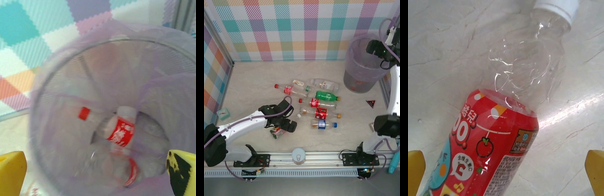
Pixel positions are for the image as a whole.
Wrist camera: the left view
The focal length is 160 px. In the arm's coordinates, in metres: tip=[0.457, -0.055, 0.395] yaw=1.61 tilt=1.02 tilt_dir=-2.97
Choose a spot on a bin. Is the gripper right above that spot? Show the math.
Bin: pixel (48, 77)
Going straight down, the gripper lands at: (126, 186)
Offset right in the picture: about -0.098 m
Offset up in the picture: about 0.151 m
Picture right, in the arm's axes = (cos(yaw), sin(yaw)) = (cos(1.61), sin(1.61)) = (-0.039, 0.999)
Picture up, in the arm's axes = (-sin(yaw), cos(yaw)) = (-0.999, -0.039)
Move = offset right * picture right + offset up * picture up = -0.098 * (-0.039, 0.999) + 0.151 * (-0.999, -0.039) = (-0.147, -0.104) m
New position = tip + move = (0.457, -0.055) + (-0.147, -0.104) = (0.310, -0.159) m
Distance to move = sqrt((-0.147)^2 + (-0.104)^2) = 0.180 m
Lined up (within 0.02 m)? 0.180 >= 0.02, so no
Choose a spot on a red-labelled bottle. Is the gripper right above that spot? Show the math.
Red-labelled bottle: pixel (121, 131)
Going straight down, the gripper lands at: (126, 186)
Offset right in the picture: about 0.004 m
Offset up in the picture: about 0.104 m
Picture right, in the arm's axes = (cos(yaw), sin(yaw)) = (cos(1.61), sin(1.61)) = (-0.039, 0.999)
Picture up, in the arm's axes = (-sin(yaw), cos(yaw)) = (-0.999, -0.039)
Move = offset right * picture right + offset up * picture up = 0.004 * (-0.039, 0.999) + 0.104 * (-0.999, -0.039) = (-0.104, 0.000) m
New position = tip + move = (0.457, -0.055) + (-0.104, 0.000) = (0.353, -0.055) m
Distance to move = sqrt((-0.104)^2 + 0.000^2) = 0.104 m
Lined up (within 0.02 m)? 0.104 >= 0.02, so no
